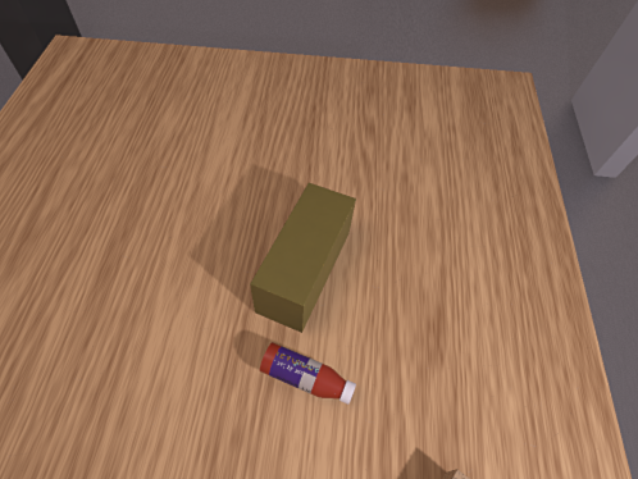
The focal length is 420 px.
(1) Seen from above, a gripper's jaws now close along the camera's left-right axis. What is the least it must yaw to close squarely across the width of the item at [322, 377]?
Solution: roughly 73 deg
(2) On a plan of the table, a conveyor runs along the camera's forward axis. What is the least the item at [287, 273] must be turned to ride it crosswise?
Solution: roughly 68 deg
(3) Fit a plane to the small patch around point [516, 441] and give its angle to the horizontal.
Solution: roughly 0 deg
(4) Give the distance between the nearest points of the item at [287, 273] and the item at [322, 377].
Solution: roughly 4.0 cm
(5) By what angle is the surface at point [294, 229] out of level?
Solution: roughly 0 deg
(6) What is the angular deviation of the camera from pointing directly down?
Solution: roughly 35 deg
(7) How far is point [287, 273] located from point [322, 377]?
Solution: roughly 14.9 cm
